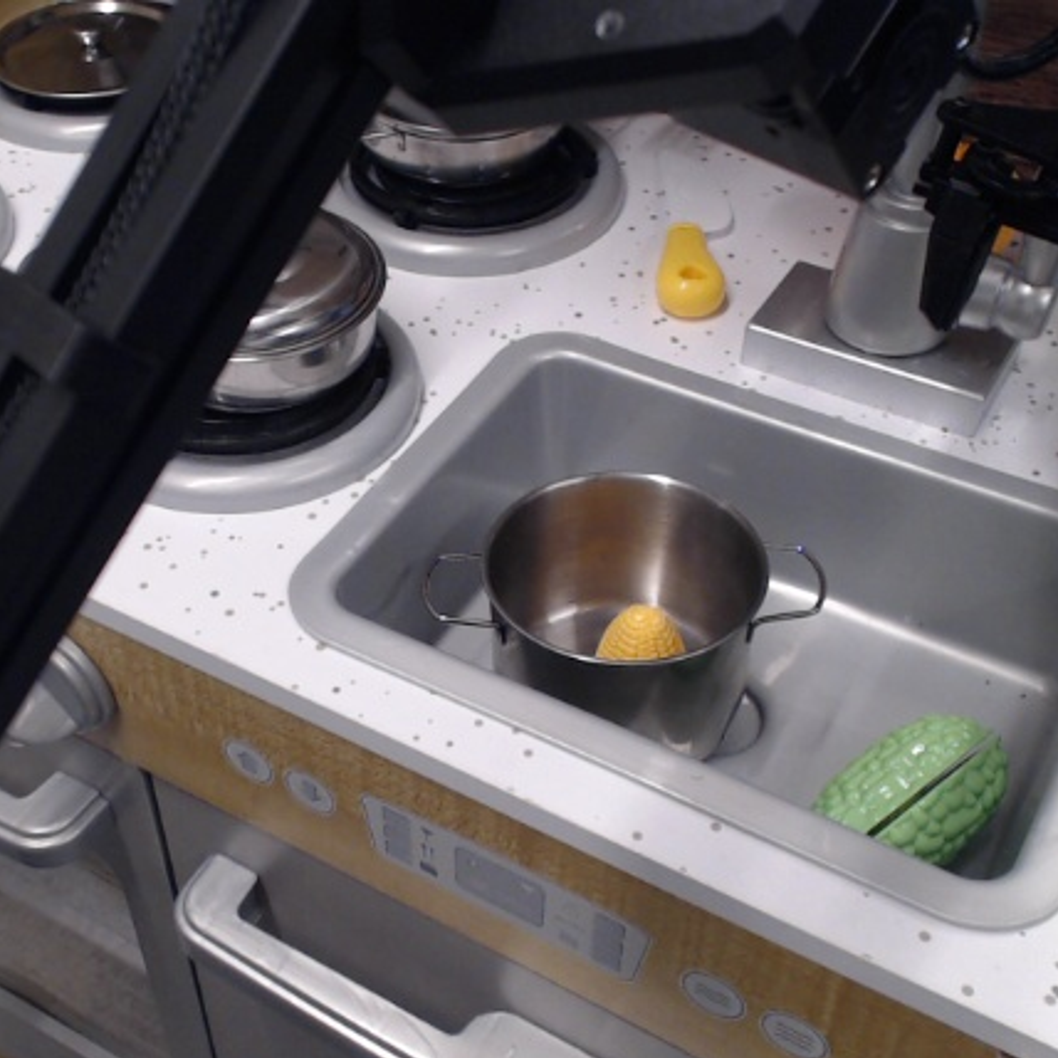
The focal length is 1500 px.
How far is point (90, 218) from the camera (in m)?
0.183
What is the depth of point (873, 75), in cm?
19.3
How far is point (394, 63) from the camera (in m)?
0.183
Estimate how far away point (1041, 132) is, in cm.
45.0
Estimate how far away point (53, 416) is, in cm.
17.8
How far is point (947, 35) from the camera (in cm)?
20.2
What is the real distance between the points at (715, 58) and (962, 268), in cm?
32.8
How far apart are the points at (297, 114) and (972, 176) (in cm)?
33.3
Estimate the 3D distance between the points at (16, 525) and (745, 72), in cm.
10.0
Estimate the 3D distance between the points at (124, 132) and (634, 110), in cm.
6.2
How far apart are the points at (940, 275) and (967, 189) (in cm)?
3.1
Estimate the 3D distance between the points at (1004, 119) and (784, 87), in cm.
31.5
